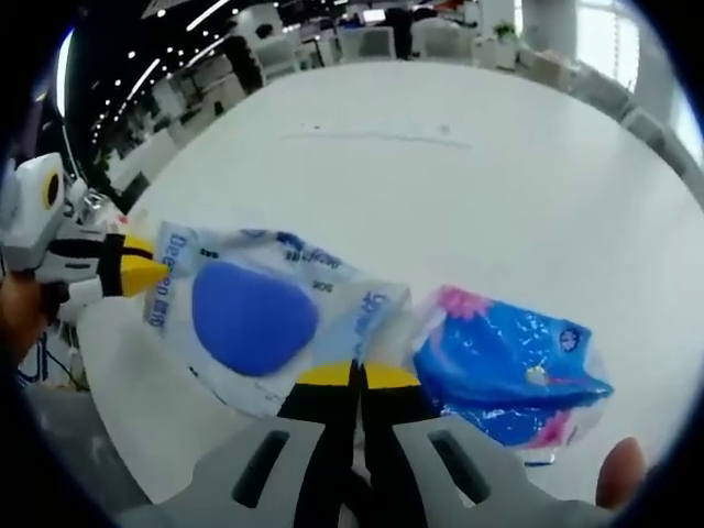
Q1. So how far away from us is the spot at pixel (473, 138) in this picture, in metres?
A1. around 0.250 meters

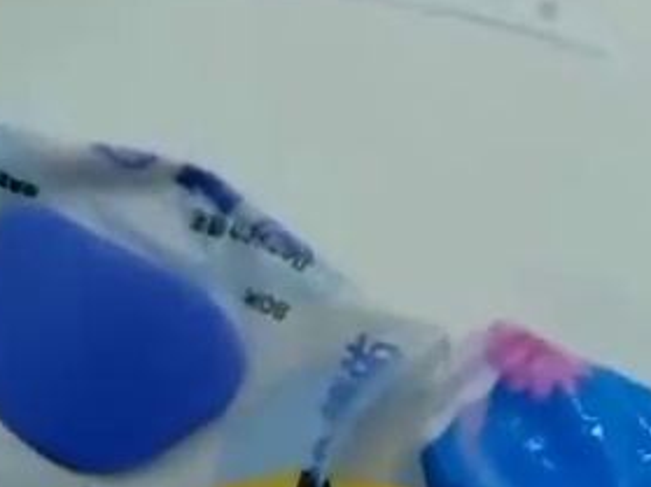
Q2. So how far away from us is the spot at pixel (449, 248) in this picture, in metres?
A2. around 0.184 meters

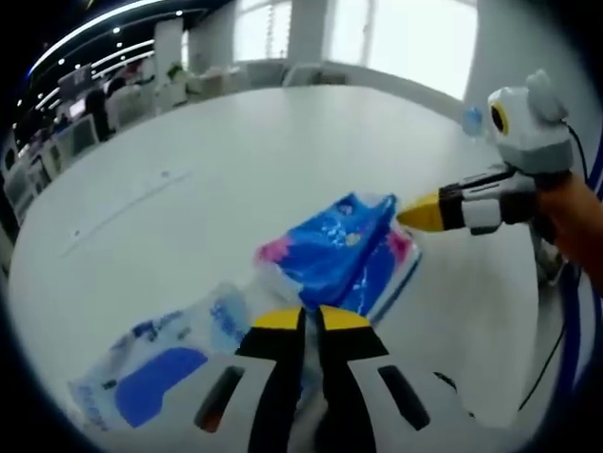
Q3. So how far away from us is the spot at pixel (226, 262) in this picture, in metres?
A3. around 0.175 meters

